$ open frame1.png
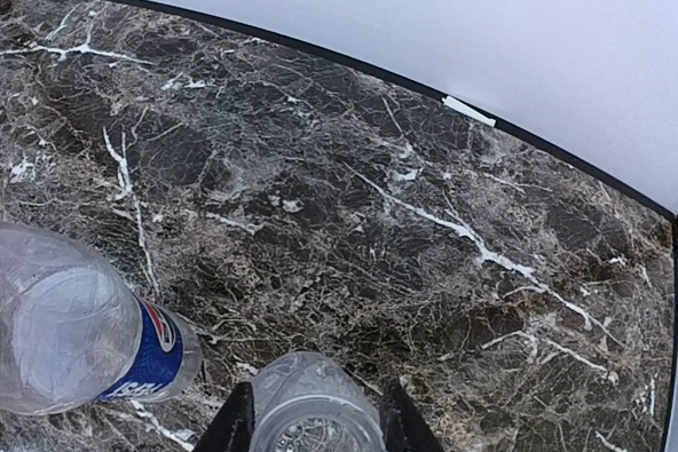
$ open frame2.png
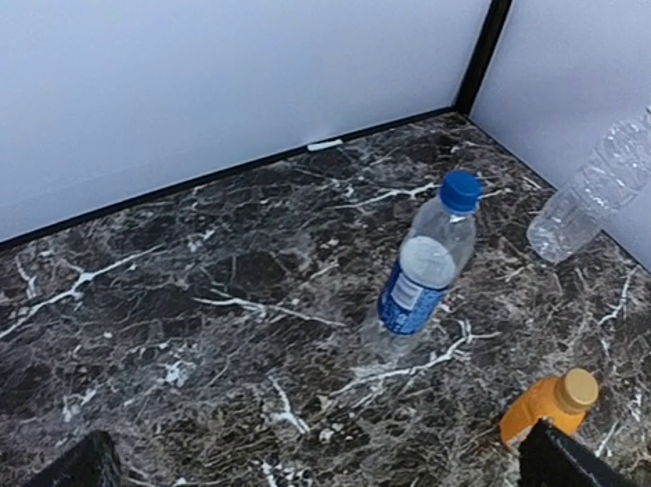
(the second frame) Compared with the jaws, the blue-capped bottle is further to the right in the image.
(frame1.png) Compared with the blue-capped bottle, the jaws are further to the right in the image.
